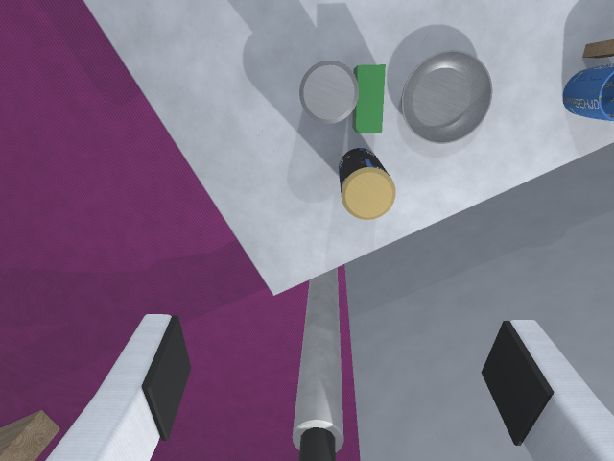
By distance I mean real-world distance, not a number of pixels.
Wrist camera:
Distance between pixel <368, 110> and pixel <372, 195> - 10.4 cm
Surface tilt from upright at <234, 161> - 90°
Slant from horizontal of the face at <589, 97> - 89°
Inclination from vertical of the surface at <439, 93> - 90°
